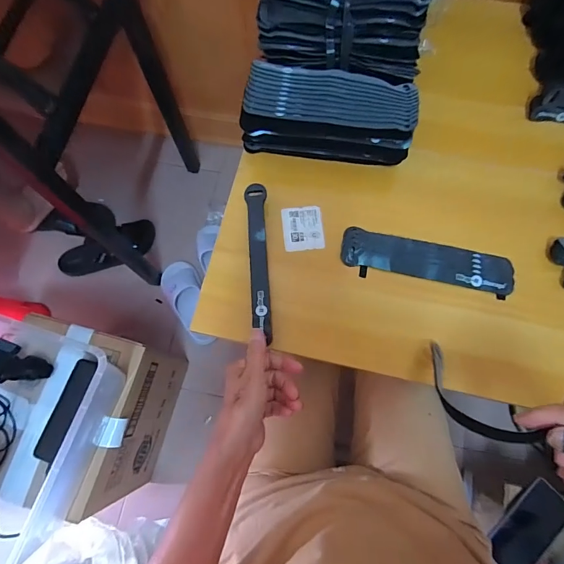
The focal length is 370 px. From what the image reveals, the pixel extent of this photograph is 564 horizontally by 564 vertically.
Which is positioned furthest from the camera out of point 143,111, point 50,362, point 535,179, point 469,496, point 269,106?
point 143,111

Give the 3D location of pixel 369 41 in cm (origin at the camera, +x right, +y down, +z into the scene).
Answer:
(11.0, -30.2, 46.3)

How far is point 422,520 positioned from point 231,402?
222mm

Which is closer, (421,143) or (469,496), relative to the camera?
(421,143)

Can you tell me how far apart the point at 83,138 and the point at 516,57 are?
1.082 m

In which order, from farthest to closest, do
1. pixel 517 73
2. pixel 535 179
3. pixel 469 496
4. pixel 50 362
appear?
pixel 469 496, pixel 50 362, pixel 517 73, pixel 535 179

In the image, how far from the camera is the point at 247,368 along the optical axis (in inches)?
14.33

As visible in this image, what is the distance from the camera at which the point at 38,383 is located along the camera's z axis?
0.626 m

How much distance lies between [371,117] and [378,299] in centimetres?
21.4

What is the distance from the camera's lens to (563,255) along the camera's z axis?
0.427 meters

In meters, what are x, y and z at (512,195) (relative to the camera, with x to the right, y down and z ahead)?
(0.306, -0.115, 0.489)

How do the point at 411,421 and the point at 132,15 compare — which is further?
the point at 132,15

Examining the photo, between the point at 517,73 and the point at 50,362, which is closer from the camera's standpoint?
the point at 517,73

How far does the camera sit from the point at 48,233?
996 millimetres

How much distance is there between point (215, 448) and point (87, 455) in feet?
1.249

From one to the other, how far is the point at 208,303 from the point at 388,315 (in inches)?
8.22

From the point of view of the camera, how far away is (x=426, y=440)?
44.0 centimetres

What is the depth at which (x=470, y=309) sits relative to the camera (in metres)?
0.425

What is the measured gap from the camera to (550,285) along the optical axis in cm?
45.1

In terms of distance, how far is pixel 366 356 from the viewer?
0.415 m

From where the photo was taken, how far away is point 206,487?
12.46 inches

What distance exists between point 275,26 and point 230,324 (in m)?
0.377

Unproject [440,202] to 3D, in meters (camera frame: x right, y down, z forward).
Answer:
(0.218, -0.110, 0.508)
